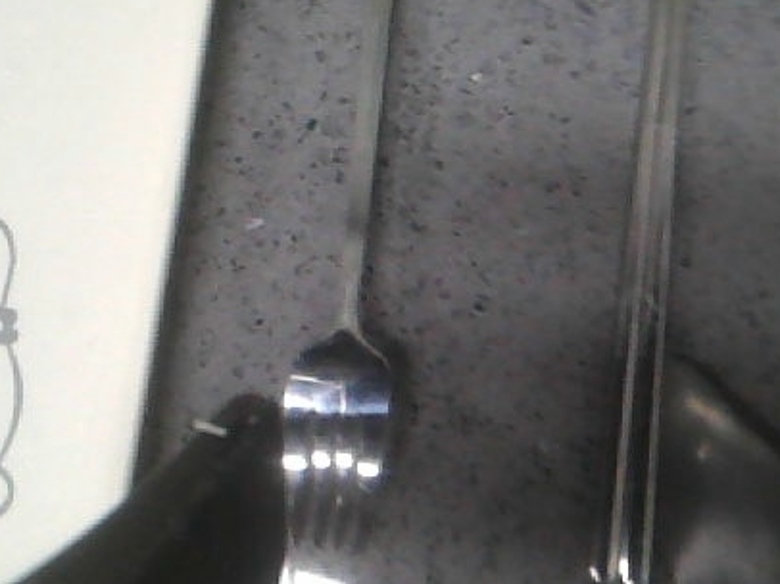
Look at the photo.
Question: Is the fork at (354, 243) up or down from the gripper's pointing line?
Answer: down

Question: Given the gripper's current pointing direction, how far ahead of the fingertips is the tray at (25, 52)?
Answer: 14.9 cm

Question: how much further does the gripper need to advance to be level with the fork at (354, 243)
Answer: 12.7 cm

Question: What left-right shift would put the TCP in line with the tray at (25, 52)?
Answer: 11.8 cm left

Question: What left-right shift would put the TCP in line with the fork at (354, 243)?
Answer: 3.2 cm left

